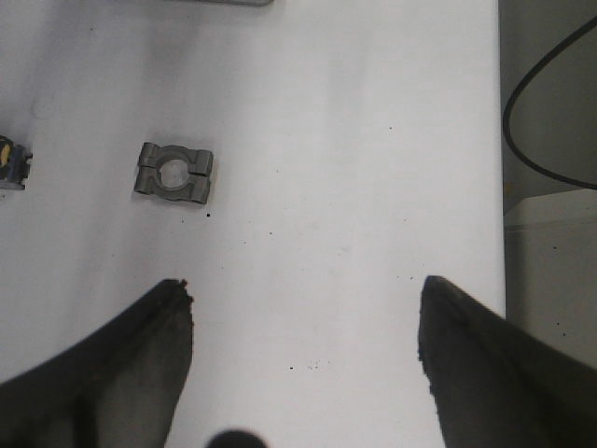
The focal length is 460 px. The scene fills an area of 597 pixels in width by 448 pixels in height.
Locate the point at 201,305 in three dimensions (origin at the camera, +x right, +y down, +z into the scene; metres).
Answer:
(-0.068, 0.071, 0.320)

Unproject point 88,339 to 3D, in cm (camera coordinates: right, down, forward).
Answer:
(-3.9, 2.5, 8.4)

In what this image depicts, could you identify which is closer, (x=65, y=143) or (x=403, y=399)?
(x=403, y=399)

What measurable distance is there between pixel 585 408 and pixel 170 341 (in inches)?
3.00

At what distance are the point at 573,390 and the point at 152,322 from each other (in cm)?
7.4

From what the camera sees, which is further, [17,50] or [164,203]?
[17,50]

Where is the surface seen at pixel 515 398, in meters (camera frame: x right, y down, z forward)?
(0.034, 0.031, 0.073)

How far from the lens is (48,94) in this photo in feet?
1.202

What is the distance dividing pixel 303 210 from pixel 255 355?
0.106 meters

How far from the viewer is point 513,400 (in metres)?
0.073

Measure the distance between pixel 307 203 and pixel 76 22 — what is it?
248 mm

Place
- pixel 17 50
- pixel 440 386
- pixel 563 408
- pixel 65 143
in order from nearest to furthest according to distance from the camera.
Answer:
pixel 563 408
pixel 440 386
pixel 65 143
pixel 17 50

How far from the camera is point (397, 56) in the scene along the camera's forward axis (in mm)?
370

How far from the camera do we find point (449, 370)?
0.318 ft

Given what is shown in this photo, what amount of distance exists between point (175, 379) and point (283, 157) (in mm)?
256

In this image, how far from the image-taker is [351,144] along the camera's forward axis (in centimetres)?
35.0

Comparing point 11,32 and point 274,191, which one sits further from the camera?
point 11,32

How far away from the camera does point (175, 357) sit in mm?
103

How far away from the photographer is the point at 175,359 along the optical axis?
0.340ft

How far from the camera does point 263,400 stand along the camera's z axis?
0.303 meters

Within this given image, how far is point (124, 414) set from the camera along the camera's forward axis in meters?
0.081

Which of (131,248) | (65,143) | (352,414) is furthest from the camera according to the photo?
(65,143)

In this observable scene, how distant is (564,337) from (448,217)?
42.6cm
